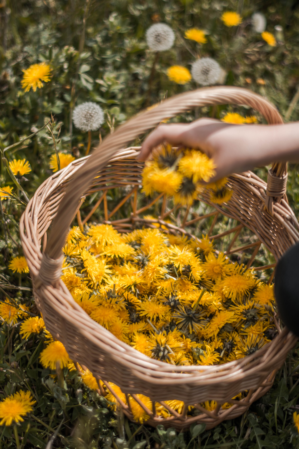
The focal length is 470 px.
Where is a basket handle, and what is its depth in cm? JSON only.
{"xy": [131, 134], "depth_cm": 48.2}
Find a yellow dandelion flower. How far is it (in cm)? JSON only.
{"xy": [160, 179], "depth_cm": 46.6}
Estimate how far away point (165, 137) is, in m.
0.530
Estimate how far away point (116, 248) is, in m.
0.681
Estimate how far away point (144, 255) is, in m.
0.688
